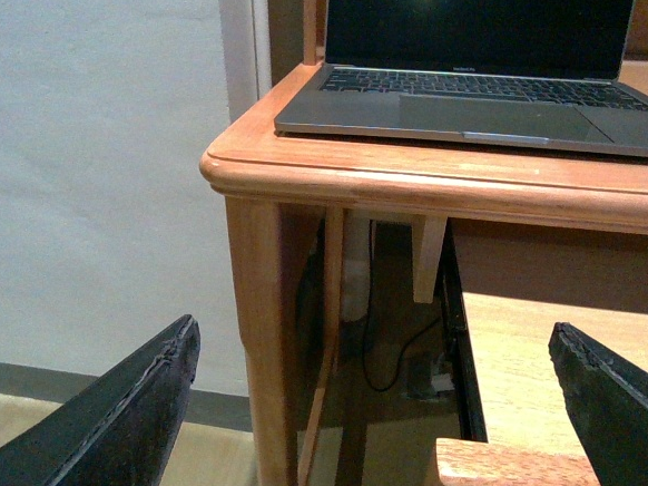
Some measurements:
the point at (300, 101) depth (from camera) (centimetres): 36.4
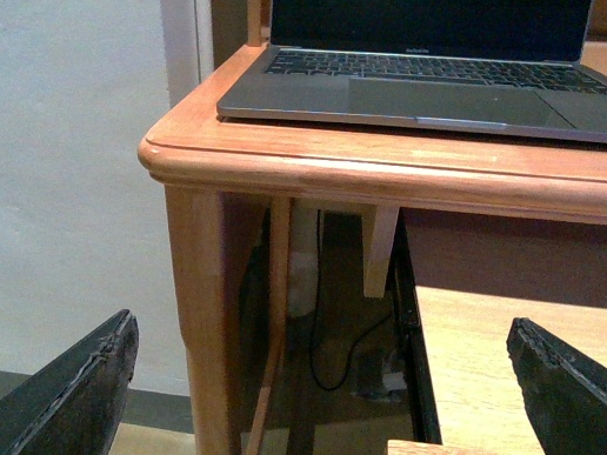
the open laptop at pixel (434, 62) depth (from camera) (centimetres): 46.0
